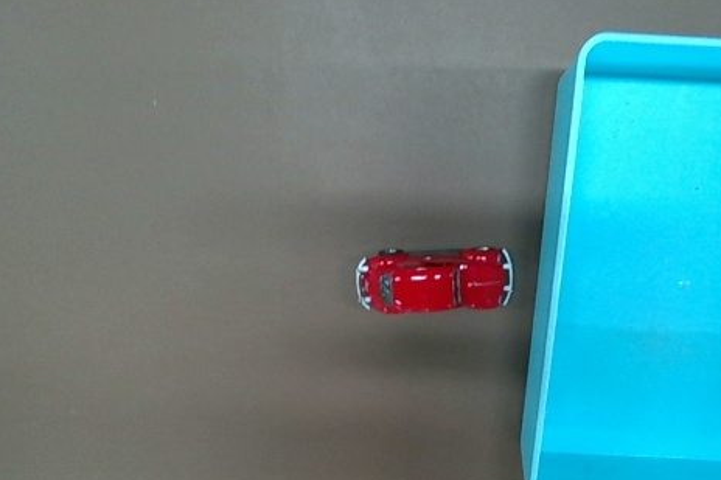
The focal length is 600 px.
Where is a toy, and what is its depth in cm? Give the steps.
Pixel: (432, 283)
Edges: (356, 283), (513, 278)
Size in the image = sqrt((513 - 356)^2 + (283 - 278)^2) = 157 px
Physical size ≈ 11.8 cm
Depth = focal length * physical size / size in the image = 600 * 11.8 / 157 = 45.1 cm
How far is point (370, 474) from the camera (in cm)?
52.0
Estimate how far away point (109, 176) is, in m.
0.451
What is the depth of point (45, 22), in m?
0.420
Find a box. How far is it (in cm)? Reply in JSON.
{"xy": [687, 331], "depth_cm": 47.3}
